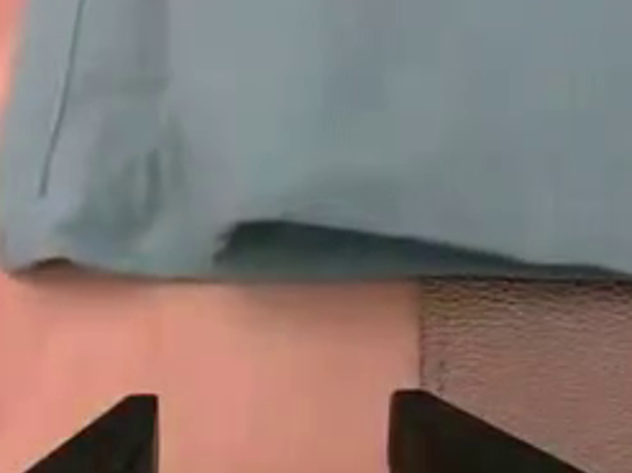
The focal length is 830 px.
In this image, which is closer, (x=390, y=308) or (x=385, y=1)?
(x=390, y=308)

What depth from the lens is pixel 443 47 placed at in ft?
0.574

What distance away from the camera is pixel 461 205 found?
161 millimetres

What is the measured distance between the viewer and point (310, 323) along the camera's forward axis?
0.510ft

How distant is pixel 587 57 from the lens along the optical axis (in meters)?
0.171

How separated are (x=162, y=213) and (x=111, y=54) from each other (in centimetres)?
4.2

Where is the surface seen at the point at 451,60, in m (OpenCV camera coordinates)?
(0.026, -0.035, 0.174)

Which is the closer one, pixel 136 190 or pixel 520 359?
pixel 520 359

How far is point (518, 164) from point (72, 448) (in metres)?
0.108

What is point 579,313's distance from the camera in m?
0.152

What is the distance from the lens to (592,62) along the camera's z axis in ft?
0.558

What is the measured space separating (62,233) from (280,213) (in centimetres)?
4.7

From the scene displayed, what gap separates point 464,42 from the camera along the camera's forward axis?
17.5 cm

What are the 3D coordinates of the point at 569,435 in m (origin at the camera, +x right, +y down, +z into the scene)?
(0.042, 0.034, 0.144)

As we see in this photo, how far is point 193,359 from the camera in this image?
15.5 cm

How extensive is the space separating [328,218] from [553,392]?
0.050 m

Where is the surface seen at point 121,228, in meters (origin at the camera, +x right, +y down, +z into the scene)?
(-0.040, -0.002, 0.166)

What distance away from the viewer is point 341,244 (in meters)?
0.160

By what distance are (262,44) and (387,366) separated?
75 millimetres

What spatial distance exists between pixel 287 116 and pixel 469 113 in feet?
0.117

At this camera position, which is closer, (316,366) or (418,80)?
(316,366)
